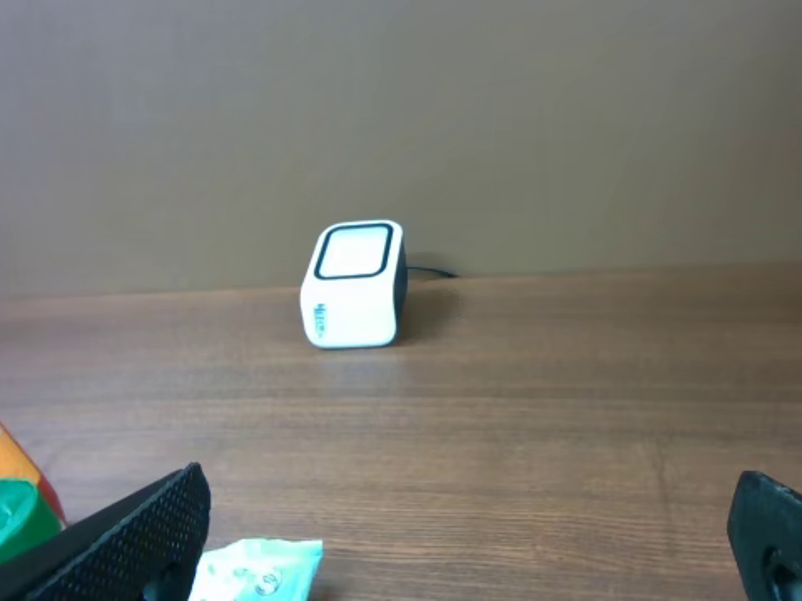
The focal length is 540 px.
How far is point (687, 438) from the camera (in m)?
0.366
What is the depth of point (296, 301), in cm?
63.0
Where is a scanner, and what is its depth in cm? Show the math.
Pixel: (355, 286)
Opposite edges: (307, 339), (404, 237)
Size in the image = √((404 − 307)² + (339 − 237)²) = 141 px
Physical size ≈ 13.8 cm
Depth = focal length × physical size / size in the image = 540 × 13.8 / 141 = 52.9 cm
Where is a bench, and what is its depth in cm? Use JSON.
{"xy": [642, 416], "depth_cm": 39.2}
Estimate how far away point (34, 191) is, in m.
0.655
